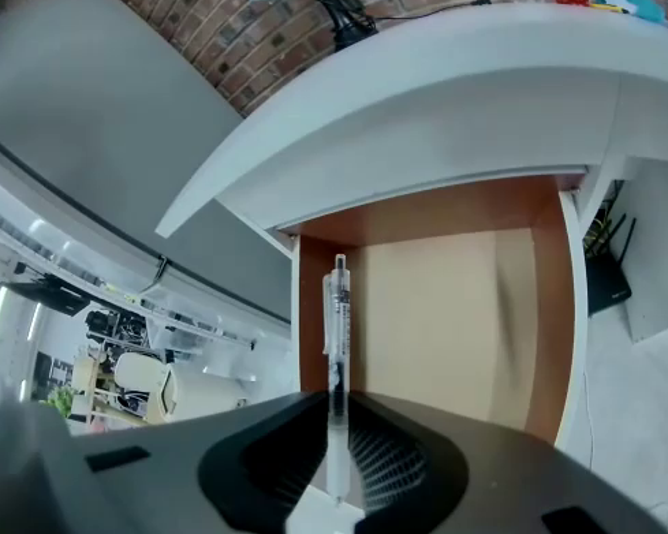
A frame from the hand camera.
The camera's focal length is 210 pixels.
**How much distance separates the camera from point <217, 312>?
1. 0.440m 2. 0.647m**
1

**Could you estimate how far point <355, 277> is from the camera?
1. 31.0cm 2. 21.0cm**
1

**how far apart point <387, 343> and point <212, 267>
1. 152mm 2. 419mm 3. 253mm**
2

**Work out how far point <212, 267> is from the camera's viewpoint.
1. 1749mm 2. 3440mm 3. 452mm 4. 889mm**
3

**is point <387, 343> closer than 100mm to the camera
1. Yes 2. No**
2

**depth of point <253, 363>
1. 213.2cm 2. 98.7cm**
2

